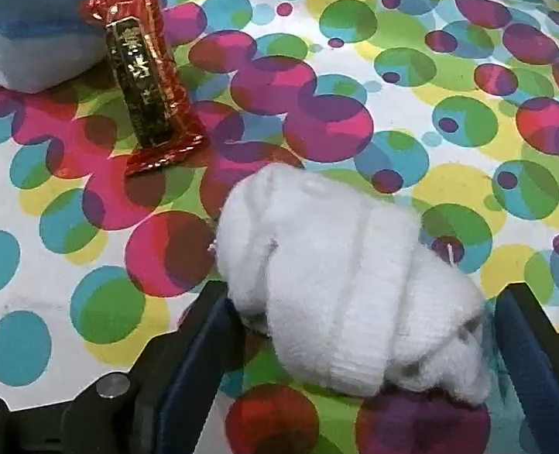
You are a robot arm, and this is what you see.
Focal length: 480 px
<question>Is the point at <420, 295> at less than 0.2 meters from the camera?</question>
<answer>Yep</answer>
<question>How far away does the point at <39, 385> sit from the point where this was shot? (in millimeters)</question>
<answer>Roughly 123 millimeters</answer>
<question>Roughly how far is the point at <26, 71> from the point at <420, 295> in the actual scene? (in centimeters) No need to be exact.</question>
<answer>Roughly 16 centimeters</answer>
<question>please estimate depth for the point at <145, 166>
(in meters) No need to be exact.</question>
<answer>Roughly 0.16 meters</answer>
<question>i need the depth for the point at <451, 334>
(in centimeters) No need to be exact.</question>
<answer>Roughly 10 centimeters</answer>
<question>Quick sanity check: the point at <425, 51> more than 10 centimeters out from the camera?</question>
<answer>Yep</answer>
